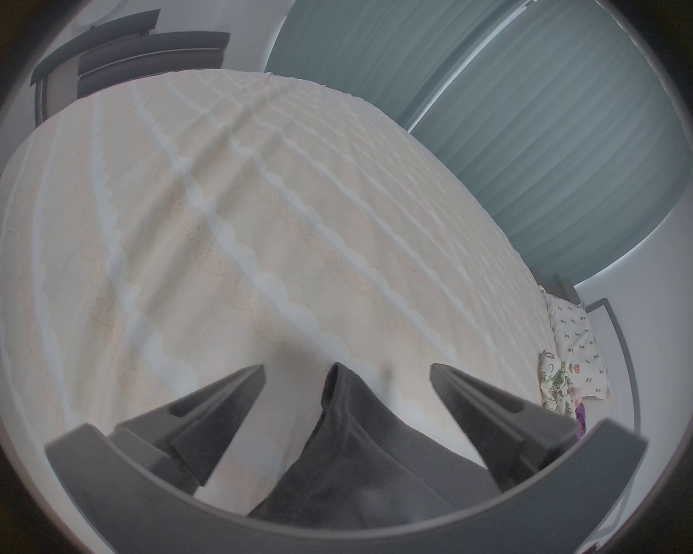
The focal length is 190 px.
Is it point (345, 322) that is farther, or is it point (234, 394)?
point (345, 322)

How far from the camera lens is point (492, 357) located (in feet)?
0.714

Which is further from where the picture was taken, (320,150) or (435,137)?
(435,137)

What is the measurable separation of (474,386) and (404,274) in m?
0.140

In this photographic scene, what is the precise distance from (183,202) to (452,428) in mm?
301

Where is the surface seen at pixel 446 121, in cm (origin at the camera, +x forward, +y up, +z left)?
(89.8, 101.1, -64.9)

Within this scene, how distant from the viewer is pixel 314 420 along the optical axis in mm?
94

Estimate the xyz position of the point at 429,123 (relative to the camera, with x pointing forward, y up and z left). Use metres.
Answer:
(0.957, 1.020, -0.554)

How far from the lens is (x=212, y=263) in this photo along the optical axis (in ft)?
0.344

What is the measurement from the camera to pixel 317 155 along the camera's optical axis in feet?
0.746

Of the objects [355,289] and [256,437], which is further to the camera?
[355,289]

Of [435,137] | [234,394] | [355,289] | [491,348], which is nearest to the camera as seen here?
[234,394]

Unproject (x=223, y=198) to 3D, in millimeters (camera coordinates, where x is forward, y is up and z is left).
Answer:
(128, 64, 98)

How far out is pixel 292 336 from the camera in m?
0.112

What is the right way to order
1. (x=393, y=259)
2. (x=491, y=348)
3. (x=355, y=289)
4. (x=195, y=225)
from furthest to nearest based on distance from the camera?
(x=491, y=348), (x=393, y=259), (x=355, y=289), (x=195, y=225)

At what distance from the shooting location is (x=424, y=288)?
20.1 centimetres

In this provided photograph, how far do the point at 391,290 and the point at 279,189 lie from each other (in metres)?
0.143

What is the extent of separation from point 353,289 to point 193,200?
14.7cm

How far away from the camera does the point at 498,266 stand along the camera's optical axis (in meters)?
0.440

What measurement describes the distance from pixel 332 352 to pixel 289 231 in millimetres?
100

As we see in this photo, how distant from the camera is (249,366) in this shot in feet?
0.302

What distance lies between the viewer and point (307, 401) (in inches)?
3.85

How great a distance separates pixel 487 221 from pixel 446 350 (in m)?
0.791
